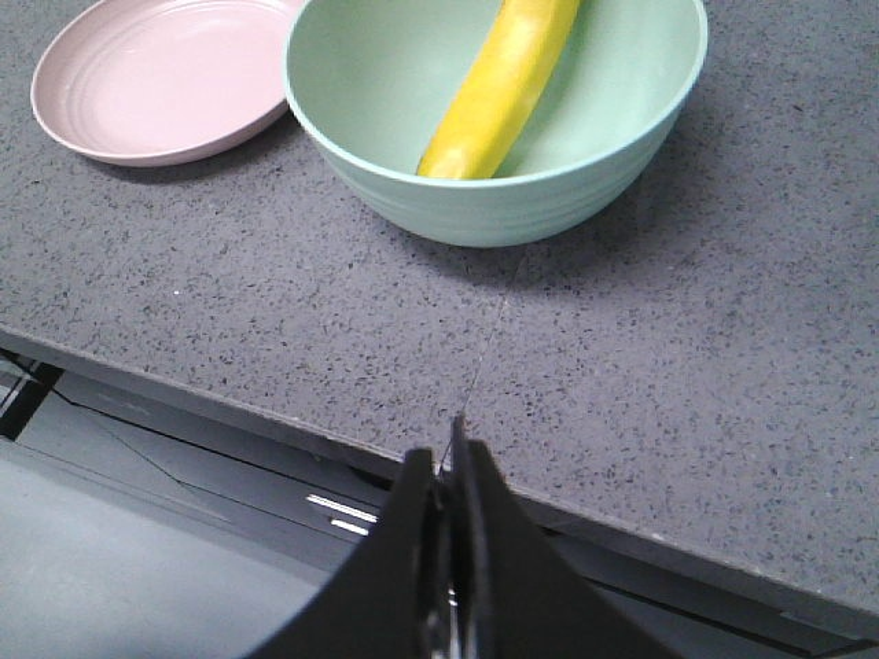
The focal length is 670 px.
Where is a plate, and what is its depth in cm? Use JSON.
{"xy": [147, 83], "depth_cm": 46.2}
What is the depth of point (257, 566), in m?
1.129
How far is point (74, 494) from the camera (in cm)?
122.8
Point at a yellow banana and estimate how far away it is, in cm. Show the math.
Position in the image: (489, 110)
Edges: (469, 71), (535, 105)
Size in pixels = √((535 - 469)² + (105 - 71)²) = 74 px
Actual size ≈ 3.8 cm
Depth = focal length × actual size / size in pixels = 670 × 3.8 / 74 = 34.4 cm
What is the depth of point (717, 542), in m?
0.276
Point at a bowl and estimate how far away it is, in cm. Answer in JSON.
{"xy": [377, 69], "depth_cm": 38.1}
